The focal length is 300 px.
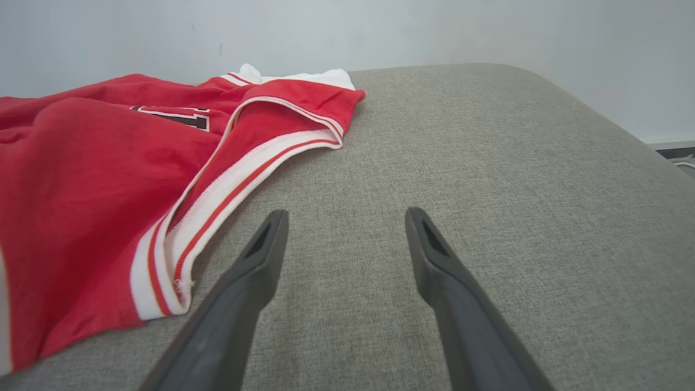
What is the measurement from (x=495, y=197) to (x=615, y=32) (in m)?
0.587

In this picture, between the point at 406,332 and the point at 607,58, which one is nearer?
the point at 406,332

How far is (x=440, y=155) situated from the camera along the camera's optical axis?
21.6 centimetres

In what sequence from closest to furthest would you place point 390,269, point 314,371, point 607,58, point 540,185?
point 314,371 < point 390,269 < point 540,185 < point 607,58

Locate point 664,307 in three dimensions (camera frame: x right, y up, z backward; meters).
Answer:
(0.159, -0.056, -0.138)

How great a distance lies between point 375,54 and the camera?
0.502 meters

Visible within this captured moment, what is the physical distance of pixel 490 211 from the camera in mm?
178

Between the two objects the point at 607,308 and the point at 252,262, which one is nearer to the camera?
the point at 252,262

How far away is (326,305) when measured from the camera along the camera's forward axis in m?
0.142

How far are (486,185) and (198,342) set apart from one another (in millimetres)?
184

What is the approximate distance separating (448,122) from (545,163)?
8.2cm

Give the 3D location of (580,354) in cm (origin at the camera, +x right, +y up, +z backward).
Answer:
(10.3, -7.0, -12.6)

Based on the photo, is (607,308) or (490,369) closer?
(490,369)

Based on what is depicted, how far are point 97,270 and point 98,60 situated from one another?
0.512m

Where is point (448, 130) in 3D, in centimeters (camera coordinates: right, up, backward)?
(8.3, 5.4, -24.2)

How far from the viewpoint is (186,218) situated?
16.2 centimetres

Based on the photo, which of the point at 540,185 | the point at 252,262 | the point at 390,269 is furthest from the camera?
the point at 540,185

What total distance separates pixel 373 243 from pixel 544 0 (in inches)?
21.61

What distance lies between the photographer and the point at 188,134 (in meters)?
0.189

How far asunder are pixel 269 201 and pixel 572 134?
0.834 feet

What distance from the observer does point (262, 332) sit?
13.5 centimetres

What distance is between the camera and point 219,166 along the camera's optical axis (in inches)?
7.11

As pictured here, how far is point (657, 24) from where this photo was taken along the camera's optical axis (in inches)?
19.25
